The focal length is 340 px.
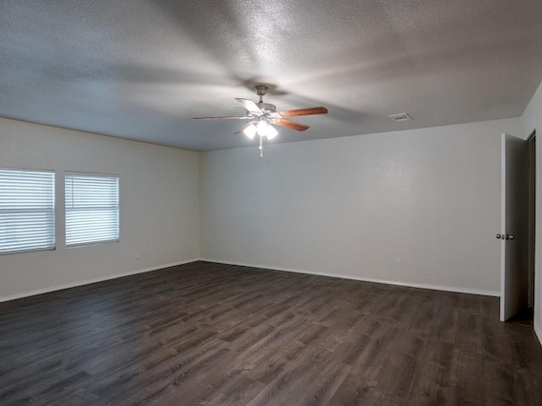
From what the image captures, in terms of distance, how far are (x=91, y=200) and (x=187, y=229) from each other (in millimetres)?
2184

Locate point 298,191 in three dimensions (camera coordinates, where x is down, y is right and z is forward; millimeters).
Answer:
(-218, 496, 6224)

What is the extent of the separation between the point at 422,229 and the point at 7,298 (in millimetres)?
5851

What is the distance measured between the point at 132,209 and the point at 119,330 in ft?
9.91

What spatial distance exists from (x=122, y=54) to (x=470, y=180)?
4.58 metres

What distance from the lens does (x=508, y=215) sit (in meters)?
3.66

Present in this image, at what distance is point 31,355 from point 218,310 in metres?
1.86

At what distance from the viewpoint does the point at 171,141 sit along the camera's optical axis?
606cm

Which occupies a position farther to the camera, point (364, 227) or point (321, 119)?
point (364, 227)

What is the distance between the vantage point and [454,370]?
2.65m

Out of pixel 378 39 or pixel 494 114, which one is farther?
pixel 494 114

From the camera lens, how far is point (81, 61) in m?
2.56

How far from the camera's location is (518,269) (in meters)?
3.97

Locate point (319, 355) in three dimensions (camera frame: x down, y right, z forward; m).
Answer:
(1.30, 0.41, 2.91)

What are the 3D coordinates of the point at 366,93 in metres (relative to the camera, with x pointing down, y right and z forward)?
(-1.10, 0.96, 3.43)

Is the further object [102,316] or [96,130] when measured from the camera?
[96,130]

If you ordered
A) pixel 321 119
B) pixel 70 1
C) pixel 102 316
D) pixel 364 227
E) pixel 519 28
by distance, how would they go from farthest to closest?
1. pixel 364 227
2. pixel 321 119
3. pixel 102 316
4. pixel 519 28
5. pixel 70 1

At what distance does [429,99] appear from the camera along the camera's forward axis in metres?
3.64

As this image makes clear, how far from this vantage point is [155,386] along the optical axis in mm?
2392

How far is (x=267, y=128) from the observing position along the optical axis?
3356 millimetres

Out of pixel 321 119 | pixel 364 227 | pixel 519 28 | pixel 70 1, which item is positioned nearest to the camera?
pixel 70 1

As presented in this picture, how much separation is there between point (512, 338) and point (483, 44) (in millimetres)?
2667

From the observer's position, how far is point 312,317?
3.82m
